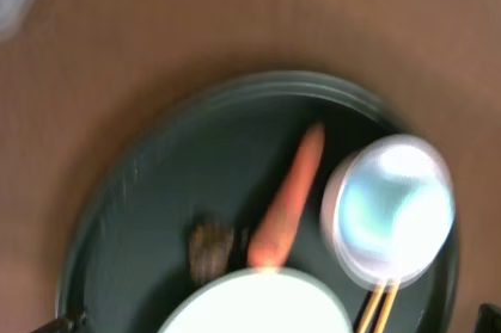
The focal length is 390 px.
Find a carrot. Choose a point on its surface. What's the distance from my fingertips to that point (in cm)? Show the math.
Where the fingertips would meet: pixel (284, 327), depth: about 9.5 cm
Carrot: pixel (272, 241), depth: about 30.7 cm
Forward = object depth - fingertip depth = 30.7 - 9.5 = 21.2 cm
Right of the fingertips: about -1.2 cm
Down from the fingertips: about 0.7 cm
Straight-line distance = sqrt(forward^2 + right^2 + down^2) = sqrt(21.2^2 + (-1.2)^2 + 0.7^2) = 21.2 cm
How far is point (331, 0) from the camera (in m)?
0.346
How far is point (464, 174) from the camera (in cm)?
42.8
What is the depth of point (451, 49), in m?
0.406
